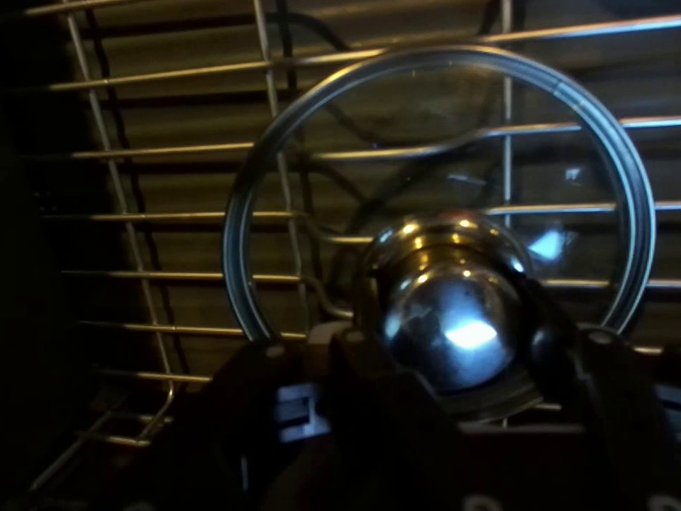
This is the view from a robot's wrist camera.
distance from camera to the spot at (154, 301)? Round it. 11 inches, roughly.
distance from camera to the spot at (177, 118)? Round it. 9 inches, roughly.
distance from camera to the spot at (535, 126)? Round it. 8 inches, roughly.
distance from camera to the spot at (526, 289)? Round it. 6 inches, roughly.
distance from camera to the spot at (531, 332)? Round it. 6 inches, roughly.
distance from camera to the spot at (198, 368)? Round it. 12 inches, roughly.
